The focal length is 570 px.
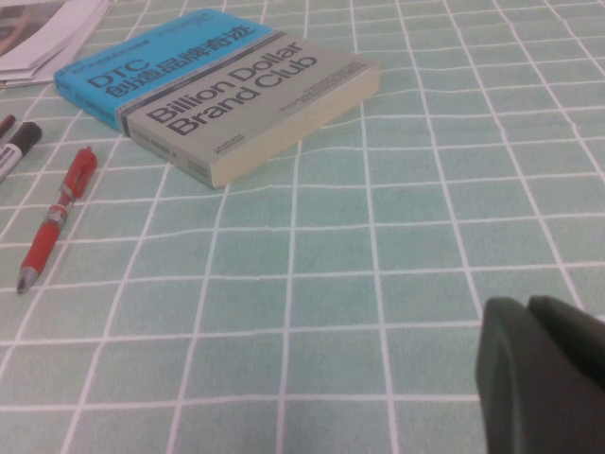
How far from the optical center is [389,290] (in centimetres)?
30.1

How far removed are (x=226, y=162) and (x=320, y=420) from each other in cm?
19.3

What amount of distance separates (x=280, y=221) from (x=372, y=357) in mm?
118

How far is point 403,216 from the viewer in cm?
34.7

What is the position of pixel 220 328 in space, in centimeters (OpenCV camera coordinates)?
(-3.8, 4.9, 29.1)

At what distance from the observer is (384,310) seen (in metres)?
0.290

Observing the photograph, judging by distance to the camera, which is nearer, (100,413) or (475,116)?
(100,413)

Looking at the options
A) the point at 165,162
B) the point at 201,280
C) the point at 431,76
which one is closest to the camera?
the point at 201,280

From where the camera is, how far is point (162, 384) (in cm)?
26.8

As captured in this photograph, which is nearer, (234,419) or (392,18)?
(234,419)

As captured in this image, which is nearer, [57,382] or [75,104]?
[57,382]

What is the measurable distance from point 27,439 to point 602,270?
0.288m

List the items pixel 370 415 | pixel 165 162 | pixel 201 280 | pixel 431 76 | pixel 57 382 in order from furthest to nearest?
pixel 431 76, pixel 165 162, pixel 201 280, pixel 57 382, pixel 370 415

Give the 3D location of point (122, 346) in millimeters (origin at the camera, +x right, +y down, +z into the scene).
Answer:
(-87, 57, 289)

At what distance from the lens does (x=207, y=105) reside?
43.7 centimetres

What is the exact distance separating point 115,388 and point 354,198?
18.2 centimetres

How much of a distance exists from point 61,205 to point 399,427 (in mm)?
260

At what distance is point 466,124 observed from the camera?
0.417 meters

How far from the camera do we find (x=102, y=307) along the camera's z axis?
1.024ft

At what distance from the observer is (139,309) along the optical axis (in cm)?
30.8

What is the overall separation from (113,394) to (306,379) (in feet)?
0.294

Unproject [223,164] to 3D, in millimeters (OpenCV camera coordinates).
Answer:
(-47, -46, 378)

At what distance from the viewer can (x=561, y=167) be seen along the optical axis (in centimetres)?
36.7
